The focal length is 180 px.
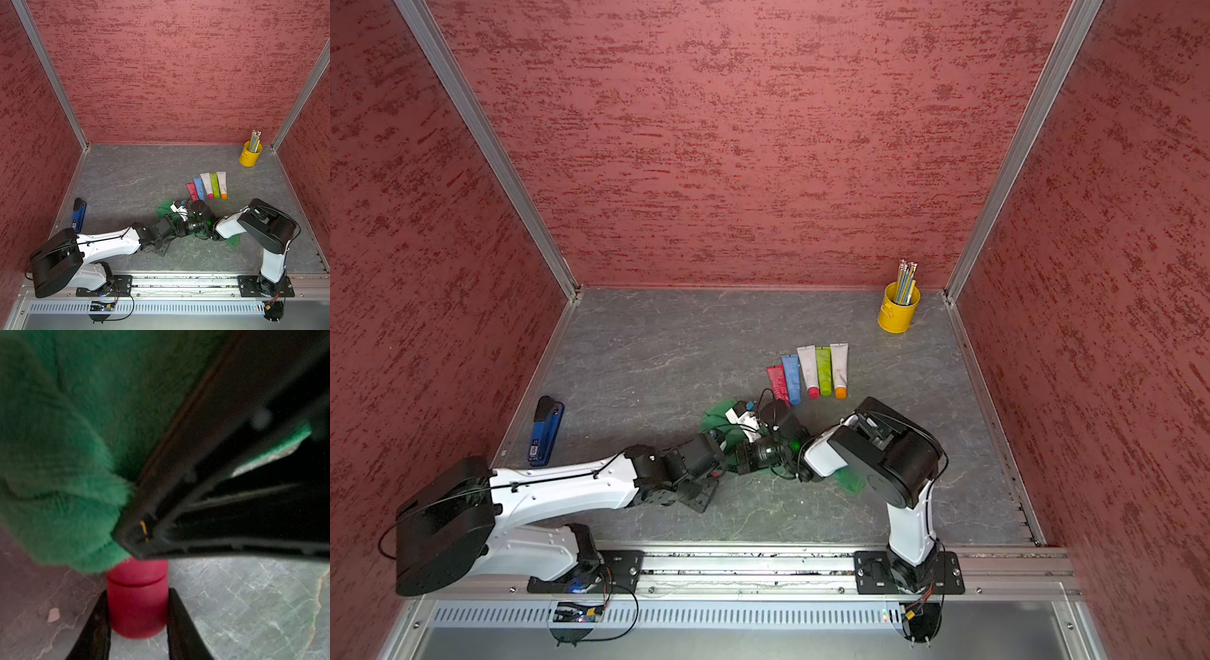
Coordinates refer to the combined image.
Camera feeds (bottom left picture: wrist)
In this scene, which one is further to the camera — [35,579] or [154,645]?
[35,579]

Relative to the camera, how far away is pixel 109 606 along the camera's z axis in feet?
0.256

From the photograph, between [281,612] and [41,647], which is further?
[281,612]

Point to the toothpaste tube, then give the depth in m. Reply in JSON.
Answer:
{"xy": [136, 578], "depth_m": 0.074}

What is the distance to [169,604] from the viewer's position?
0.082 metres

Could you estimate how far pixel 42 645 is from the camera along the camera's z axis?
0.318ft

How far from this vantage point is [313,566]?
0.401 ft

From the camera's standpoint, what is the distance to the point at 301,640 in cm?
12.8

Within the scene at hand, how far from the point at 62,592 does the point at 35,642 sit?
0.032m

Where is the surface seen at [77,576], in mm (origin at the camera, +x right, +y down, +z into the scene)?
(-48, 42, 96)

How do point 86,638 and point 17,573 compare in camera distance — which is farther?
point 17,573

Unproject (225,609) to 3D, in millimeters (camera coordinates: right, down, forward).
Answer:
(34, 63, 115)

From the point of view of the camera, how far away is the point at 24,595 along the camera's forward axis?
3.60 inches

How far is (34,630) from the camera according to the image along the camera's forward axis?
0.095 metres

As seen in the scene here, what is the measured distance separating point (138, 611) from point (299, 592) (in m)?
0.102

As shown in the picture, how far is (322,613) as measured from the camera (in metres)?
0.128

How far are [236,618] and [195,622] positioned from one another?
0.025 m
